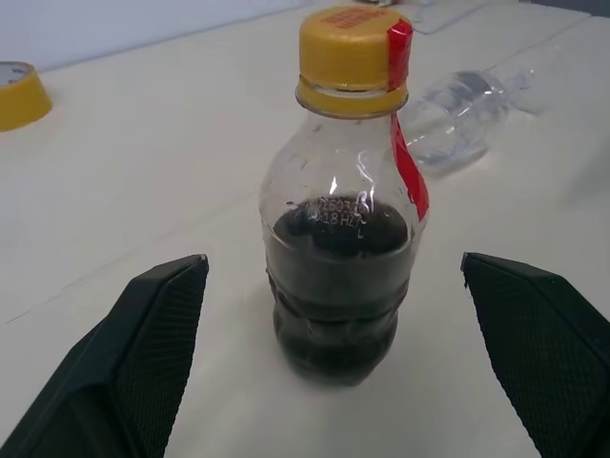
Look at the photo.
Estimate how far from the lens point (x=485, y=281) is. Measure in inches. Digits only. 3.6
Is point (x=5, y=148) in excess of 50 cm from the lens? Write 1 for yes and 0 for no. 0
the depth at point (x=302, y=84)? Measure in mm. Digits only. 98
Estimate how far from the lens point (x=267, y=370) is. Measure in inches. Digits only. 7.5
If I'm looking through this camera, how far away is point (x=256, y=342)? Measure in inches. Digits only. 7.9
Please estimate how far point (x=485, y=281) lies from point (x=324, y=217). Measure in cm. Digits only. 5.1
